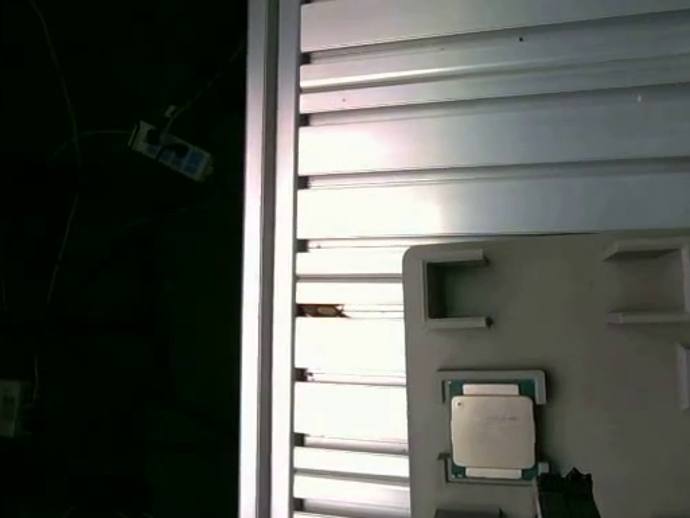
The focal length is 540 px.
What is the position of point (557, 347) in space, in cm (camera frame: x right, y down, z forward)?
(11.0, 4.6, 27.0)

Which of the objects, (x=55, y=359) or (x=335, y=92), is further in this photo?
(x=55, y=359)

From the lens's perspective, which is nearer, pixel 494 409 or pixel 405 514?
pixel 494 409

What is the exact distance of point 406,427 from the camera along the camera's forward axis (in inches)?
11.32

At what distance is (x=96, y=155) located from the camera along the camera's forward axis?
1471mm

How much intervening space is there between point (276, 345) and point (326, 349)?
0.032m

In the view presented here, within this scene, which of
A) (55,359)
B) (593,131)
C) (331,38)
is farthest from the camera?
(55,359)

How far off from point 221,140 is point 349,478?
1174 mm

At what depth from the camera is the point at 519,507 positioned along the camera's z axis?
0.264m

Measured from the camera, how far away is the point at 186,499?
129.1 centimetres

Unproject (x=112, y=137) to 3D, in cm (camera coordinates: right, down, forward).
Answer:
(-61.9, -32.1, 146.0)

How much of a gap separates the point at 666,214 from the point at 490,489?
168 mm

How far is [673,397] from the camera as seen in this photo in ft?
0.822

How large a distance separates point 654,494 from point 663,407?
0.043m

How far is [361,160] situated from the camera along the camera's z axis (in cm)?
32.2

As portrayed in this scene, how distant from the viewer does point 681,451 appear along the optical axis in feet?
0.809

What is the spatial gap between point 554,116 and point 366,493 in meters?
0.235

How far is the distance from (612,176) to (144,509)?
1.406m

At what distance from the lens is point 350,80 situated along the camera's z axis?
12.99 inches

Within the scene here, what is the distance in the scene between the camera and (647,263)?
26.1 cm

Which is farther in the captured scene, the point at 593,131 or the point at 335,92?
the point at 335,92

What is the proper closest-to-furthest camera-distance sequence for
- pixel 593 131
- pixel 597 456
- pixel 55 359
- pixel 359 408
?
pixel 597 456 < pixel 593 131 < pixel 359 408 < pixel 55 359

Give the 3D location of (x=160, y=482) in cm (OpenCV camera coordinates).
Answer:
(-46.2, 56.0, 131.8)
